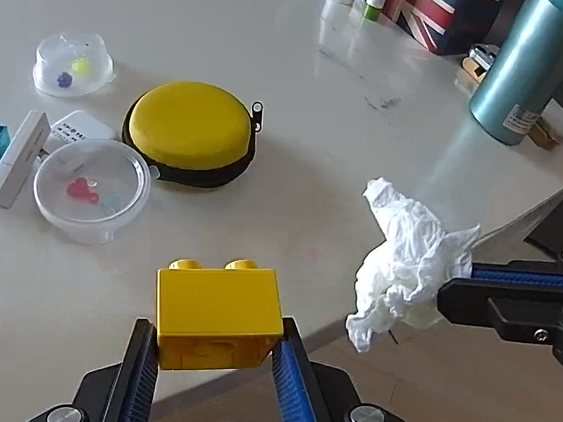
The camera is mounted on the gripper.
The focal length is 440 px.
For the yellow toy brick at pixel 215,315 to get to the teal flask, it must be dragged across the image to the right.
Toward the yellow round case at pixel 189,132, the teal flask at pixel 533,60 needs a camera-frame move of 10.9 in left, 3.3 in down and 1.3 in back.
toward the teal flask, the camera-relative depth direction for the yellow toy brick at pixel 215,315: farther
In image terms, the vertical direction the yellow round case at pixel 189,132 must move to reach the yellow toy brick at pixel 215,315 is down.
